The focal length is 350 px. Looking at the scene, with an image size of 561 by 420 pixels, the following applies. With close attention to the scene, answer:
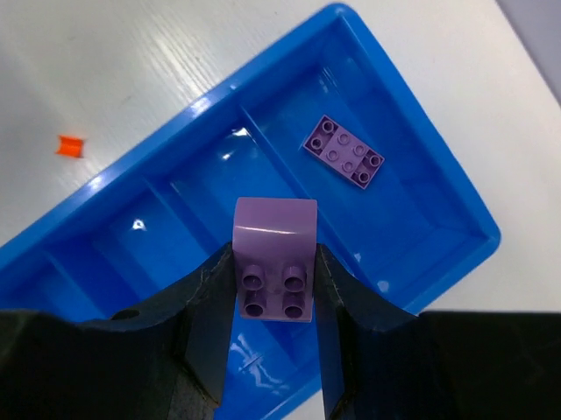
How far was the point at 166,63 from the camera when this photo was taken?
283 mm

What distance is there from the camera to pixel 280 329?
0.285 m

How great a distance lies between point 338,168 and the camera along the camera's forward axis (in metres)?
0.283

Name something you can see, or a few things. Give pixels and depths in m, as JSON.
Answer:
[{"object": "flat purple lego", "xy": [344, 152], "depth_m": 0.281}]

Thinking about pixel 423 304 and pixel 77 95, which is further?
pixel 77 95

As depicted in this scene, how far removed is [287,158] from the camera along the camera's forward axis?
0.296 m

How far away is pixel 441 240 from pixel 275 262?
0.193 m

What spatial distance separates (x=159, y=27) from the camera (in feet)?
0.920

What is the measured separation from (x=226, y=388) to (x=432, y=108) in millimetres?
308

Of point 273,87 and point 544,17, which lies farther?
point 544,17

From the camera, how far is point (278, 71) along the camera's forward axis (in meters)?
0.231

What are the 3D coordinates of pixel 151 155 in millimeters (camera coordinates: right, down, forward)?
(-83, -32, 208)

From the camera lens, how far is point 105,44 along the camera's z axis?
27.7cm

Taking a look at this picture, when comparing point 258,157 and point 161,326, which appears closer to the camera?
point 161,326

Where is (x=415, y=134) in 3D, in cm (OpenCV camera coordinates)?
(8.5, -4.9, 22.7)

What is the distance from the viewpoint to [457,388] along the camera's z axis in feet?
0.097

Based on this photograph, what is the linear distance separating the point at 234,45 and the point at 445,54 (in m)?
0.188

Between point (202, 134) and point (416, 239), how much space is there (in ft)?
0.667
